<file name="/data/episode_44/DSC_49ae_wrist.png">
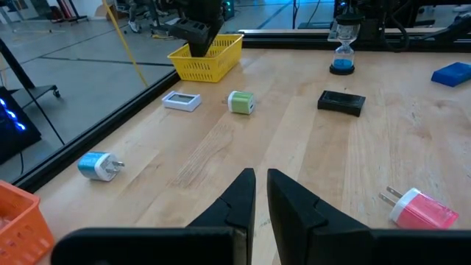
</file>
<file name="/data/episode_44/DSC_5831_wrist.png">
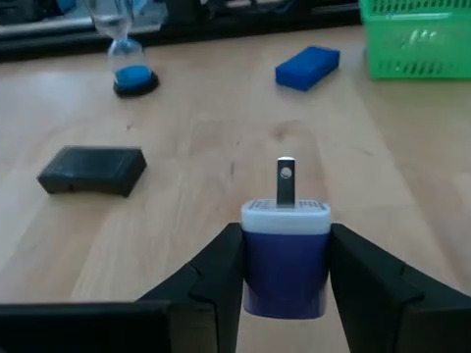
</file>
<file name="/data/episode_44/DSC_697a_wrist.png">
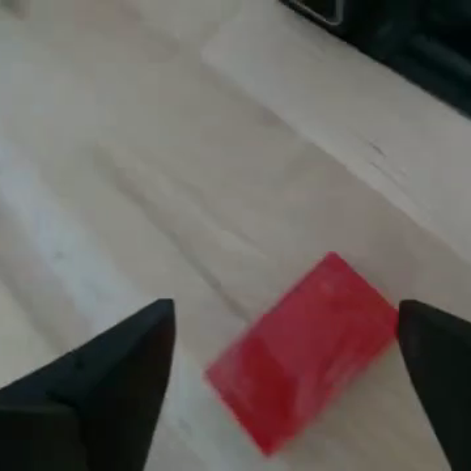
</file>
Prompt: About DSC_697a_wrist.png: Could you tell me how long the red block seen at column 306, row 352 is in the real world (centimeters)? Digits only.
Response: 6.2

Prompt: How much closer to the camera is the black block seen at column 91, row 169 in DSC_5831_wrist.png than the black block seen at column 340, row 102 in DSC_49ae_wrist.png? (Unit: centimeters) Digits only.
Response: 13.4

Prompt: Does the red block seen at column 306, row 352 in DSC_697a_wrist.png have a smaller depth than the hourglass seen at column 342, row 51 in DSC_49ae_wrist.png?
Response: yep

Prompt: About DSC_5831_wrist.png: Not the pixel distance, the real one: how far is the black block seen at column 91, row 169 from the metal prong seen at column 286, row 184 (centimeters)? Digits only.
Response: 16.2

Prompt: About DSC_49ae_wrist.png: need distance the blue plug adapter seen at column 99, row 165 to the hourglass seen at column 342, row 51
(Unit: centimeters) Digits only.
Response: 44.0

